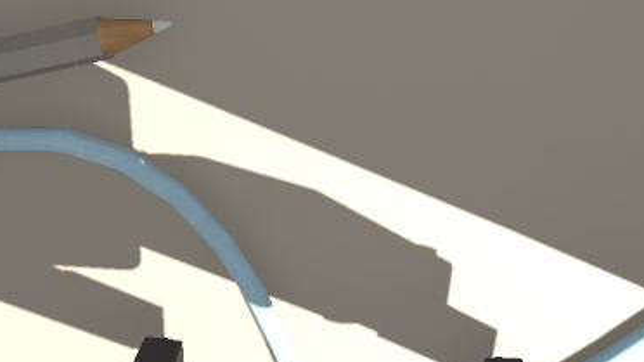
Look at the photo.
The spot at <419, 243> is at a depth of 14.8 centimetres.
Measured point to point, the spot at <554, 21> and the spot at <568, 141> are 2.3 centimetres apart.
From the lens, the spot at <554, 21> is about 12.4 centimetres away.
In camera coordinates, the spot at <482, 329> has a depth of 15.8 centimetres.
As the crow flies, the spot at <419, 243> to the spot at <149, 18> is 6.6 centimetres.
